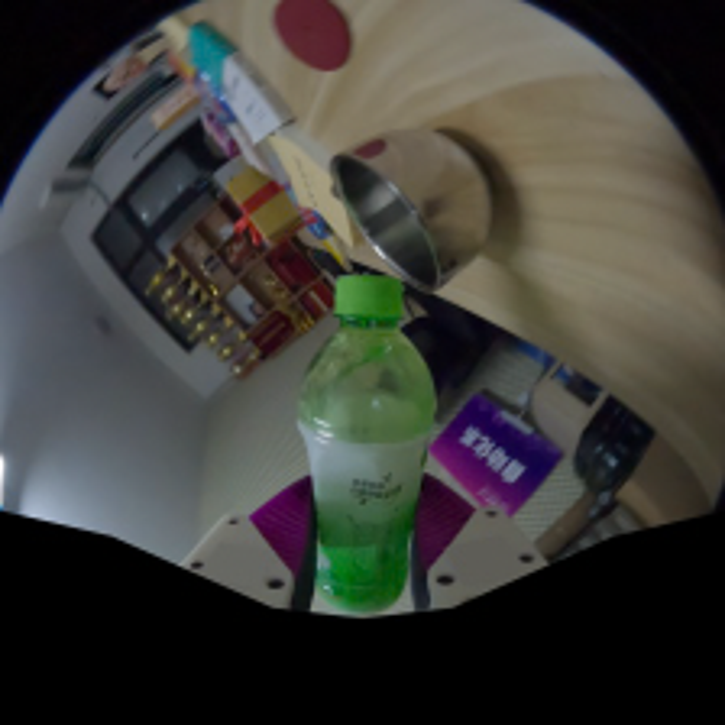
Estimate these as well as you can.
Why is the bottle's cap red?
The bottle's cap is actually green, not red.
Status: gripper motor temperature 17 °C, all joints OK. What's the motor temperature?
17 °C
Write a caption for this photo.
A gripper holds a plastic bottle near a metal cup on a wooden table.
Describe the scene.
A gripper with purple pads holds a bottle in a fisheye view of an indoor room. A shiny metal cup stands on a wood-grain tabletop, with assorted items along the table. Shelves holding boxes and gold-coloured objects are in the background, and a purple sign with white writing is off to one side.
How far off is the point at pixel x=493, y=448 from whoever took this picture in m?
1.2
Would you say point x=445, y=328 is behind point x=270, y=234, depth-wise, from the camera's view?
yes
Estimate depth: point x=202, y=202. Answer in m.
2.4
